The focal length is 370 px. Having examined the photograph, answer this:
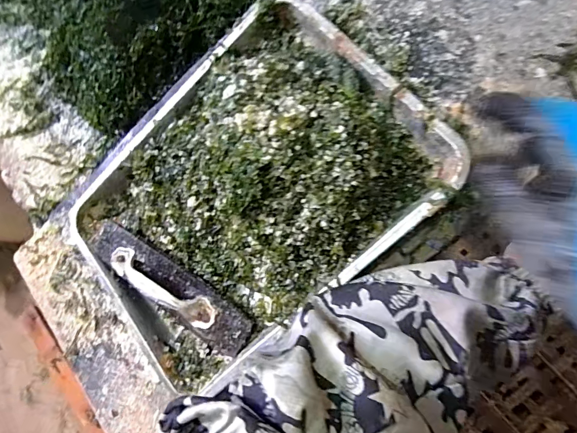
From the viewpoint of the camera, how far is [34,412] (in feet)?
3.927

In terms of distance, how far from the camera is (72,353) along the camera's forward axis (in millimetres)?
474

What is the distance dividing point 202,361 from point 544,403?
1.138 feet

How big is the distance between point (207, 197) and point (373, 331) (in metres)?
0.229

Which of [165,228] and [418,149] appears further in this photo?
[165,228]

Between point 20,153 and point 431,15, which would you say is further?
point 20,153

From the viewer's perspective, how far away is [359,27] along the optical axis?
405 mm

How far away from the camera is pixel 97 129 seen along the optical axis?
1.920ft

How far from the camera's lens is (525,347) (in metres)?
0.273

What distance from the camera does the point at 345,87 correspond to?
1.225ft

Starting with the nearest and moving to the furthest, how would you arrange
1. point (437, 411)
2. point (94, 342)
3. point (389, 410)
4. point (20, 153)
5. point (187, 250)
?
point (389, 410), point (437, 411), point (187, 250), point (94, 342), point (20, 153)

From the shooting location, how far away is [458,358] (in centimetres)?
25.5

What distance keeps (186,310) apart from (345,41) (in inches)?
12.81

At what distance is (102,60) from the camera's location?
53.6cm

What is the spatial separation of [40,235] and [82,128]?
0.199 meters

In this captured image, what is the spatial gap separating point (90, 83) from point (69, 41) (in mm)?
84

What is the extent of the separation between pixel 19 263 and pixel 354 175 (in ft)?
1.614

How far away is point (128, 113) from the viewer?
548 mm

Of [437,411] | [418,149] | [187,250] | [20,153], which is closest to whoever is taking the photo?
[437,411]

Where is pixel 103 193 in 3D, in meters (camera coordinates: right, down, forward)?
(-0.232, -0.029, 0.447)

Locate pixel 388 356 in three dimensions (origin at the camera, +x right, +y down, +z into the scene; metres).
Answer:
(0.065, 0.091, 0.246)

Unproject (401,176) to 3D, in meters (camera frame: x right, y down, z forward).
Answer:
(0.110, -0.039, 0.366)

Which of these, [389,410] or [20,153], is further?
[20,153]
